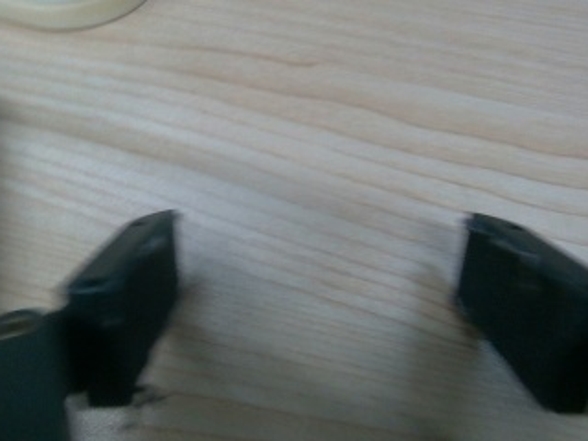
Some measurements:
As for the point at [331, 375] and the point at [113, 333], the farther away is the point at [331, 375].
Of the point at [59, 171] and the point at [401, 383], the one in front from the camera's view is the point at [401, 383].
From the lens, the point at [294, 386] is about 9.5 cm away.
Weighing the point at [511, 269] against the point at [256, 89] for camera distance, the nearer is the point at [511, 269].
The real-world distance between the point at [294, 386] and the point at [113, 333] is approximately 4.9 cm.
